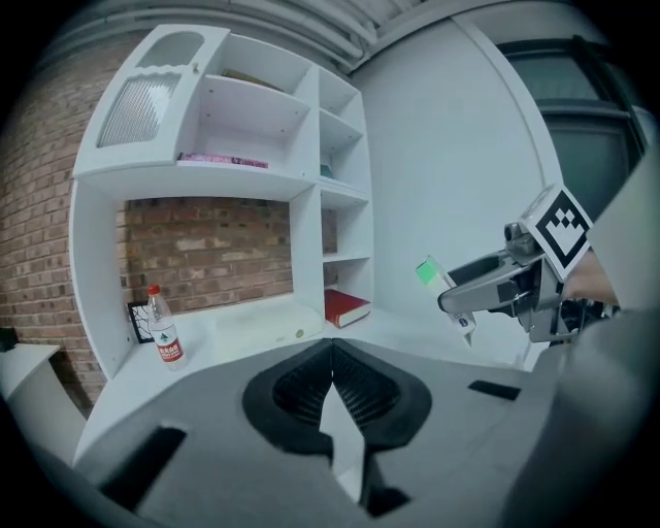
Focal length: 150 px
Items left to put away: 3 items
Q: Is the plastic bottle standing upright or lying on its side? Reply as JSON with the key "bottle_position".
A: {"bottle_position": "upright"}
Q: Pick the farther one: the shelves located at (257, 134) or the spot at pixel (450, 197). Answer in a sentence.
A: The more distant is the spot at pixel (450, 197).
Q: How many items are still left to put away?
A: 3 items
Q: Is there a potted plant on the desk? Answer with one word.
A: No
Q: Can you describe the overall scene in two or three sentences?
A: A white desk with a tall shelving unit stands against a brick wall, holding a few items such as a bottle and a red book-like object. A dark-tipped gripper fills the foreground, and another gripper on the right holds a white and green object. Pipes run along the ceiling, and there is a dark-framed window at the upper right.
